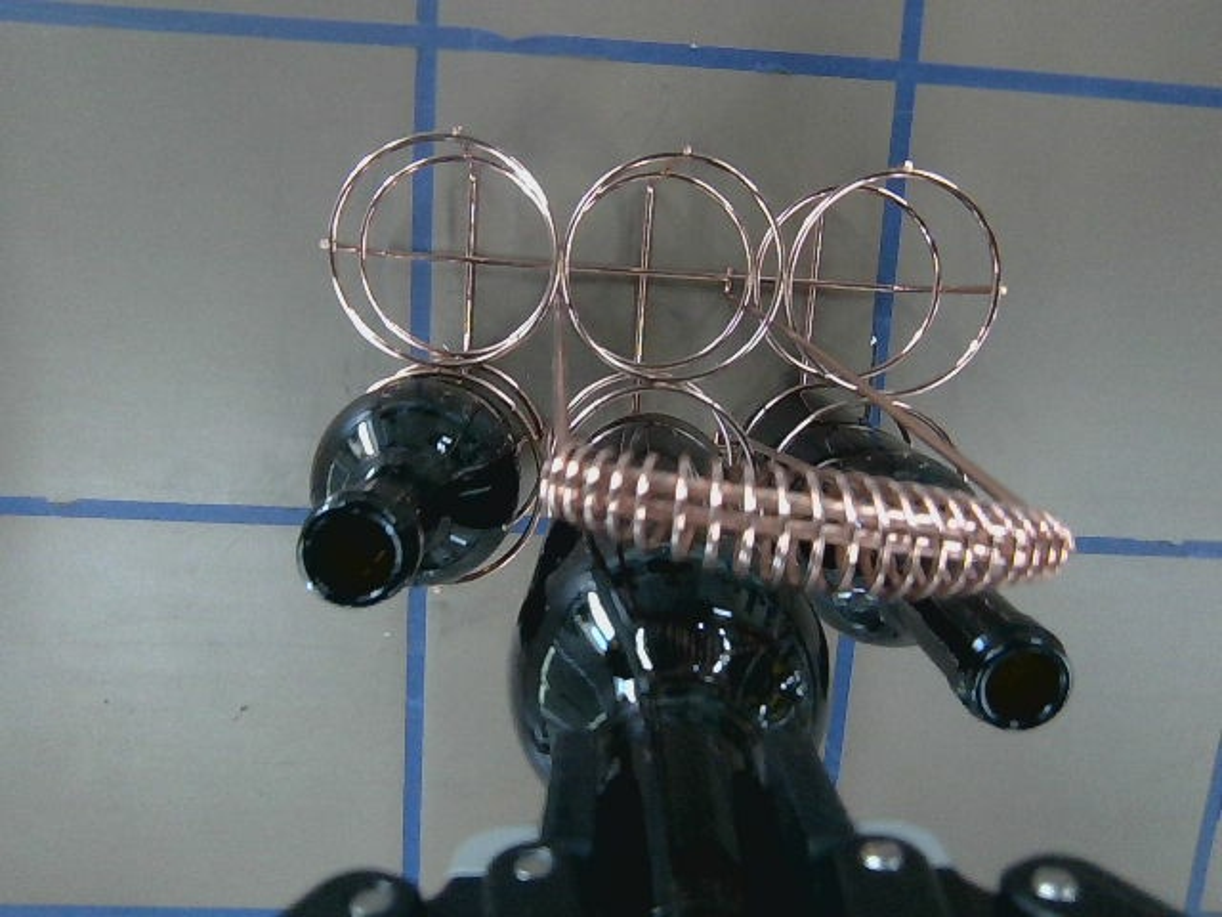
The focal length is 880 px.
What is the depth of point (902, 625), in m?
0.304
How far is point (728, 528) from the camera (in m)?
0.142
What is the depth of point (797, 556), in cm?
15.0
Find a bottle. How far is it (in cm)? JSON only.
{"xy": [392, 539], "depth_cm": 20.7}
